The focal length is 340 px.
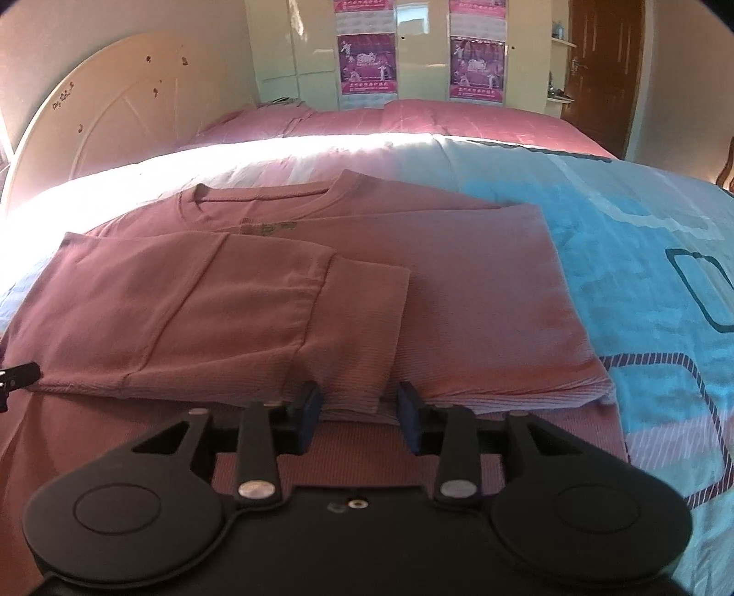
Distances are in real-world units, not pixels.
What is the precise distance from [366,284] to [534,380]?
0.100 meters

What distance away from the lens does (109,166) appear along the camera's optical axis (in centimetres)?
87.4

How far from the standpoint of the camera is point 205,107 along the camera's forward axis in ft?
4.575

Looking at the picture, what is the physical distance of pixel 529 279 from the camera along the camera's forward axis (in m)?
0.206

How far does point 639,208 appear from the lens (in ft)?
0.944

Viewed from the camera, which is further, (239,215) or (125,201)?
(125,201)

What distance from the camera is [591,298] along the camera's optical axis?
7.90 inches

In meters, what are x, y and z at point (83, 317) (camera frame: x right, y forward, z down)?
(-0.223, 0.207, 0.002)

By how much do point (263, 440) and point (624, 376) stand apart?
0.197m

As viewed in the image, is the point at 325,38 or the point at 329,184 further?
the point at 325,38

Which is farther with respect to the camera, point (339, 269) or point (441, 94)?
point (441, 94)

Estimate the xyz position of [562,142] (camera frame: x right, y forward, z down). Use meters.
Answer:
(0.829, 1.110, -0.711)

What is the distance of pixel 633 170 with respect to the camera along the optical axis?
37.2 centimetres

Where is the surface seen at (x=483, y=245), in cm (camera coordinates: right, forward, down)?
(8.8, 23.3, -5.0)

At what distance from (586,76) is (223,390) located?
341.9 centimetres

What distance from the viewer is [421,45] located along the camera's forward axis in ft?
5.719

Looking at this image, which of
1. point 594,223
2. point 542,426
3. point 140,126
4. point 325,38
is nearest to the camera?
point 542,426

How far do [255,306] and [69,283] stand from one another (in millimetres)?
248

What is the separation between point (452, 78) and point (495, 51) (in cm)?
39.8

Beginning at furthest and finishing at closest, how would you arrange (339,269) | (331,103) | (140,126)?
(331,103) > (140,126) > (339,269)

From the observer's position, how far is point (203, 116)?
4.575 feet

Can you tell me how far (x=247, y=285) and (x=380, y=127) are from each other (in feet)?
4.376

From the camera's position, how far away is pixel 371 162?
0.359 m
